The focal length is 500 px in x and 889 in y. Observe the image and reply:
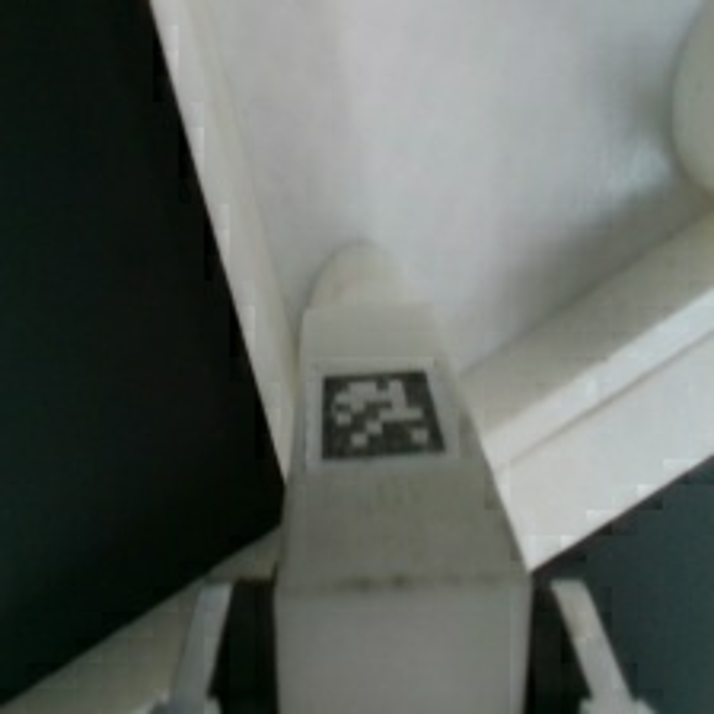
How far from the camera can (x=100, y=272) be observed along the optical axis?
5.83 inches

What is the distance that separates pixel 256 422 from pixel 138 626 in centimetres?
5.8

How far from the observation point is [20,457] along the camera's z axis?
0.16 meters

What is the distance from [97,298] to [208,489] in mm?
47

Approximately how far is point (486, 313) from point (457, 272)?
12 millimetres

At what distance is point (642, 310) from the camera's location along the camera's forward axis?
14.1 centimetres

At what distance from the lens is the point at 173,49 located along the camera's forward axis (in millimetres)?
111

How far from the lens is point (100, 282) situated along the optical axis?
0.15 meters

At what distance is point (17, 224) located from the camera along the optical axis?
5.66 inches

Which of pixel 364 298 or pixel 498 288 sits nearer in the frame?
pixel 364 298

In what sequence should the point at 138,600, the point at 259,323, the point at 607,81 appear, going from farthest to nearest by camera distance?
the point at 138,600 > the point at 607,81 > the point at 259,323

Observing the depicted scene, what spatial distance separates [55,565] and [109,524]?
0.066 ft

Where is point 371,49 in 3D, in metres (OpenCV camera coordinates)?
(0.003, -0.047, 0.140)

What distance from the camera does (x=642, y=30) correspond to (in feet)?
0.47

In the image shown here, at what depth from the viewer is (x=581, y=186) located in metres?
0.15

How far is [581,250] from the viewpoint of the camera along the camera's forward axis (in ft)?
0.51

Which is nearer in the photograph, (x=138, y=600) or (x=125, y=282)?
(x=125, y=282)

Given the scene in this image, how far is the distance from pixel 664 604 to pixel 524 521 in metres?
0.08

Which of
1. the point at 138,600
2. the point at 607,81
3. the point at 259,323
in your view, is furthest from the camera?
the point at 138,600

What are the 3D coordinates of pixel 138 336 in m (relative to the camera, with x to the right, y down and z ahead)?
(-0.068, -0.003, 0.153)

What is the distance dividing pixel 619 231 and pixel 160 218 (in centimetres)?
13.8

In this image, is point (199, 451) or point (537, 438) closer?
point (537, 438)

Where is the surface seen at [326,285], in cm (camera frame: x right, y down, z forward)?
(-1.0, -1.0, 14.0)
